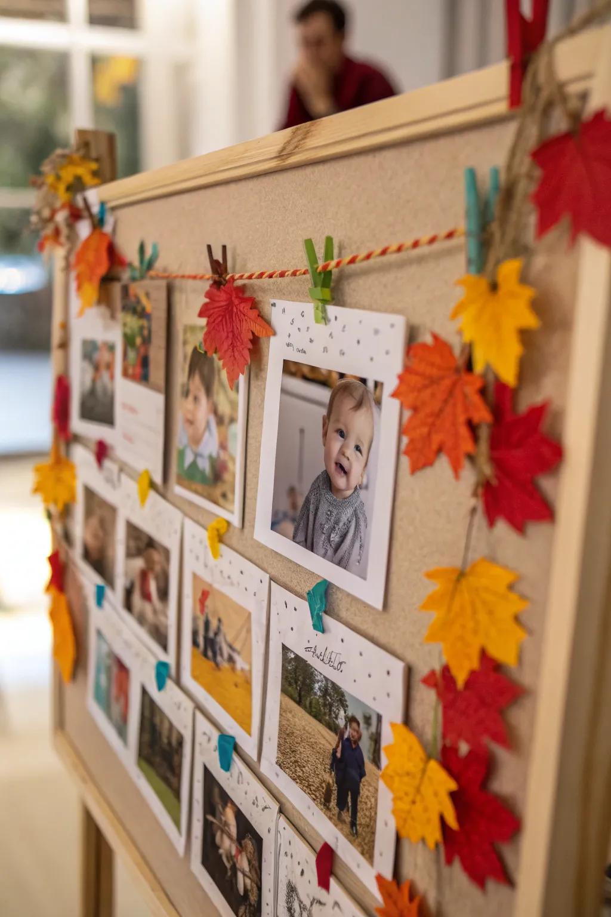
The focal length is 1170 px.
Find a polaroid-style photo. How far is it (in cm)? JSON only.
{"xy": [332, 444], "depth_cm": 62.4}
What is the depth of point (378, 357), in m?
0.58
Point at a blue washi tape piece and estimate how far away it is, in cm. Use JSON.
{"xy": [318, 603], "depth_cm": 64.0}
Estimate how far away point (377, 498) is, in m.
0.59
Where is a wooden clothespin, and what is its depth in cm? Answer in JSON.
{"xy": [478, 217], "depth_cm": 51.7}
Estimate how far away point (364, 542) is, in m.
0.61
